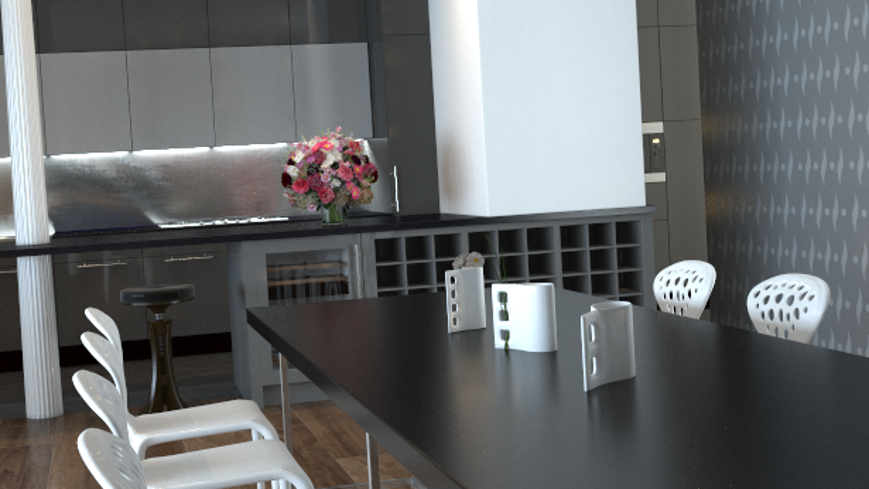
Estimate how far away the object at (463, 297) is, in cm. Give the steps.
Edge pixels: (463, 254), (467, 330)
True size ≈ 23.2 cm
Size in pixels = sqrt((467 - 463)^2 + (330 - 254)^2) = 76 px
Focal length ≈ 1250 px
Distance = focal length * true size / size in pixels = 1250 * 23.2 / 76 = 381.6 cm
